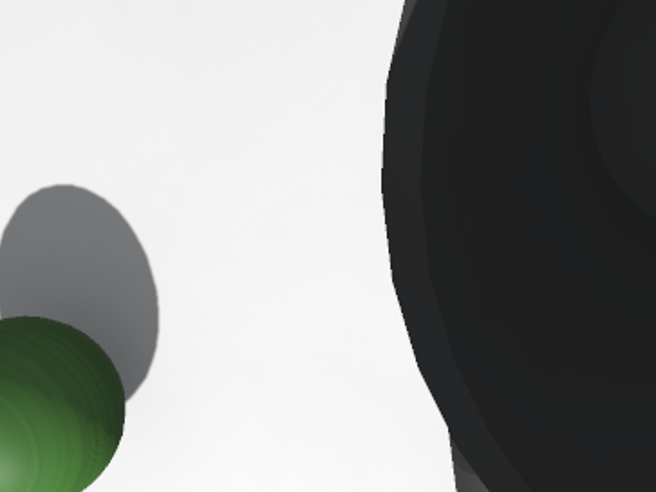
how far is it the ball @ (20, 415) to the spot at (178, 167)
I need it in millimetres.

61

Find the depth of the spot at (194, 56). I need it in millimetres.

178

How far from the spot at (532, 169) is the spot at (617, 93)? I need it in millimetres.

60

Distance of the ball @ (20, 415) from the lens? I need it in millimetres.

166

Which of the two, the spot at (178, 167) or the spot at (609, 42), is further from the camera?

spot at (178, 167)

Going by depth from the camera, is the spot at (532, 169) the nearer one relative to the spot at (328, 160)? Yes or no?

yes

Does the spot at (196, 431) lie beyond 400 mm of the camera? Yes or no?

no

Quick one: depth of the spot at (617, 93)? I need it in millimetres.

152

